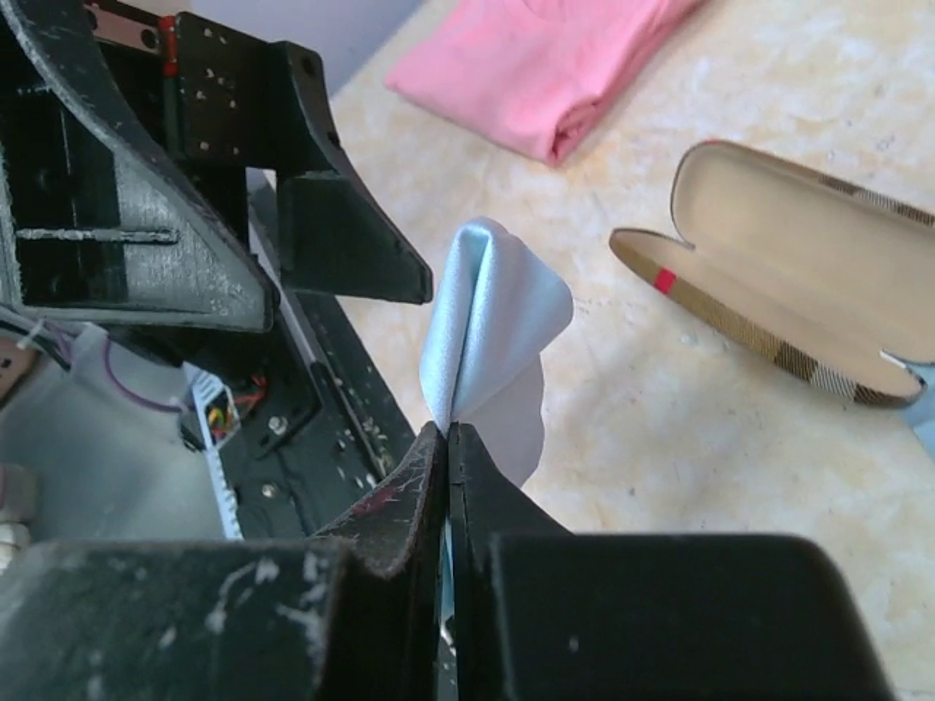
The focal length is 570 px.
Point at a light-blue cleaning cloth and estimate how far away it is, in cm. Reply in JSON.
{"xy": [504, 303], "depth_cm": 15.1}
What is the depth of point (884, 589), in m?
0.229
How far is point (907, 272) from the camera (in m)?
0.260
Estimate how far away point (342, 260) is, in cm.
22.4
